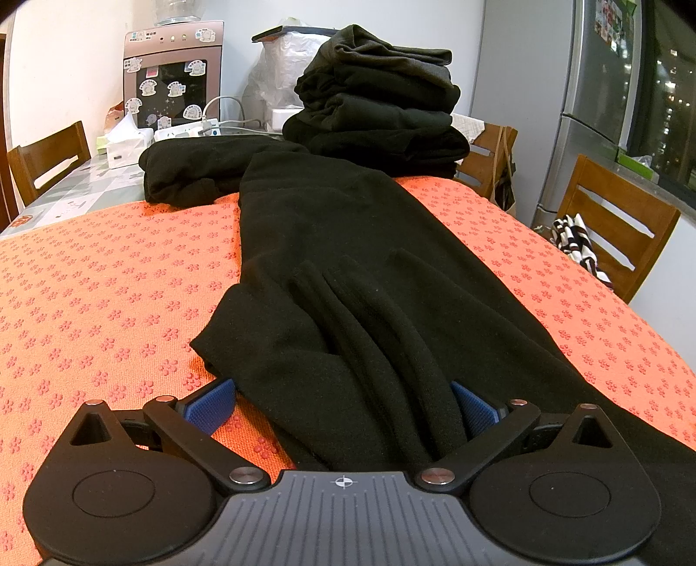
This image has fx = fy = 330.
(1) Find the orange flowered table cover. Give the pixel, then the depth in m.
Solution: (109, 283), 0.21m
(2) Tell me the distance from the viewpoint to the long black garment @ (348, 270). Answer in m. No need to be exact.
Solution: 0.20
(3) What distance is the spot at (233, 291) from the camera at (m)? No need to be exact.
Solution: 0.18
